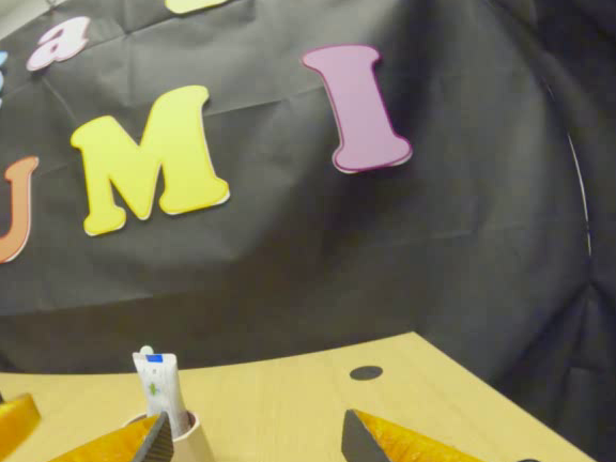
- distance camera to the surface at (172, 349): 62.1 cm.
- the surface at (516, 171) distance from lens: 56.0 cm.
- closer: the surface at (375, 321) or the surface at (282, 429): The surface at (282, 429).
- measured depth of the surface at (188, 212): 63.4 cm.
- the surface at (259, 262) / the surface at (218, 411) distance: 31.2 cm.
- front-most of the surface at (259, 262), the surface at (218, 411): The surface at (218, 411).
